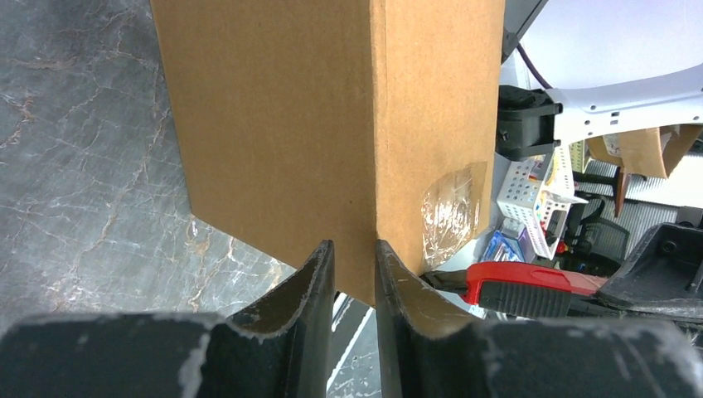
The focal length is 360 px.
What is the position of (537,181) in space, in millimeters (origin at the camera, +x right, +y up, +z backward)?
(368, 39, -729)

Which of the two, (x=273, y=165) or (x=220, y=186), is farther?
(x=220, y=186)

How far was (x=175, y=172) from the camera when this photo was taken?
26.7cm

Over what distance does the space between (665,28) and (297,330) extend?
0.788 m

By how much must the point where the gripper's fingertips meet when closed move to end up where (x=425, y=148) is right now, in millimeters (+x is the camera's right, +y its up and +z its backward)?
(33, 42, -14)

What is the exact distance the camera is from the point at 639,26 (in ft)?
1.959

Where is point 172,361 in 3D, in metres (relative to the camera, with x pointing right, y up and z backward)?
(-0.016, -0.014, -0.031)

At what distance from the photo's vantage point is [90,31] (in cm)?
21.4

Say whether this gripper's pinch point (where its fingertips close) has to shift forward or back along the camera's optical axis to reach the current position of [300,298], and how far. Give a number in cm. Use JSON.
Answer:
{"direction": "back", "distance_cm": 6.4}

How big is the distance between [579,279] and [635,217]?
4641mm

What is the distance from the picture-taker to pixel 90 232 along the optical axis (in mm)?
234

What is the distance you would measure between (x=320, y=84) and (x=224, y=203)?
0.125 metres

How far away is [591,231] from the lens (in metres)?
3.621

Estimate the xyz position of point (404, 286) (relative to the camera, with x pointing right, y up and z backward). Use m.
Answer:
(0.012, -0.022, -0.092)

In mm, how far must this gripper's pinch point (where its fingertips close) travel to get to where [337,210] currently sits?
18

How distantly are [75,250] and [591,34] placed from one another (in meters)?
0.805

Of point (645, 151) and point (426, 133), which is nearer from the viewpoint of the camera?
point (426, 133)

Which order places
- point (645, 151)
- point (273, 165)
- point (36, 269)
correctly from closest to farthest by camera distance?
point (273, 165), point (36, 269), point (645, 151)

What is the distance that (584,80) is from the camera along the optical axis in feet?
2.362

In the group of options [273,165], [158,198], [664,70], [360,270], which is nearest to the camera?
[360,270]

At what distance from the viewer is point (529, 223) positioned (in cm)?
76.8

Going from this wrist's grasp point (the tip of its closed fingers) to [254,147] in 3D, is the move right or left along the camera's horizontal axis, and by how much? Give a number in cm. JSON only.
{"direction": "left", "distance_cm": 5.2}

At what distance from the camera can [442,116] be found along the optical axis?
169mm

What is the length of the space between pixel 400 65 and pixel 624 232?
174.21 inches

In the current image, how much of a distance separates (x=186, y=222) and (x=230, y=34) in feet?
0.531

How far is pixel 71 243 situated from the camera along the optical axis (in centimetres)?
22.7
